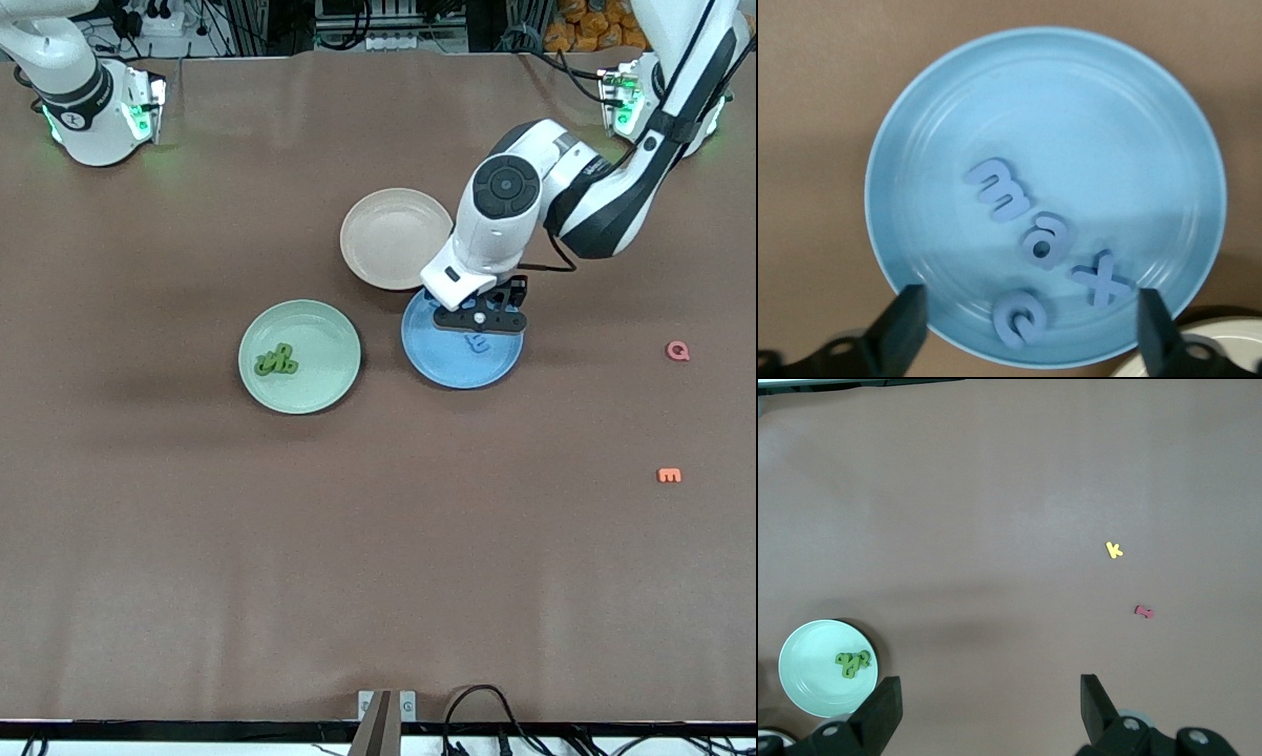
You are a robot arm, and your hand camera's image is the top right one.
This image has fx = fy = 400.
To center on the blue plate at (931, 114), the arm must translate left.
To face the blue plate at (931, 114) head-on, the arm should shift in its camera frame up.
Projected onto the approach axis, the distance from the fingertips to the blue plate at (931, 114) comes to 6.1 centimeters.
